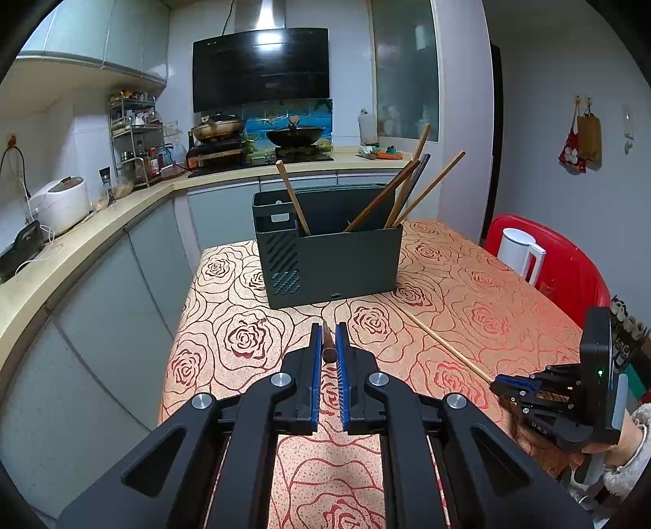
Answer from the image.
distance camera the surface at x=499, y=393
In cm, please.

around 20.9 centimeters

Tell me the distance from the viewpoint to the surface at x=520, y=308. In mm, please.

around 339 millimeters

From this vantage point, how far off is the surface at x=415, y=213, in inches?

around 47.2 inches

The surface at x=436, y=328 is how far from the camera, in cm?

around 32.5 centimeters

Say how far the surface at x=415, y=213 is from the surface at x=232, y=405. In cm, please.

around 127.7 centimeters

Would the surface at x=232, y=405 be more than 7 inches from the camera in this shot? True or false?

false

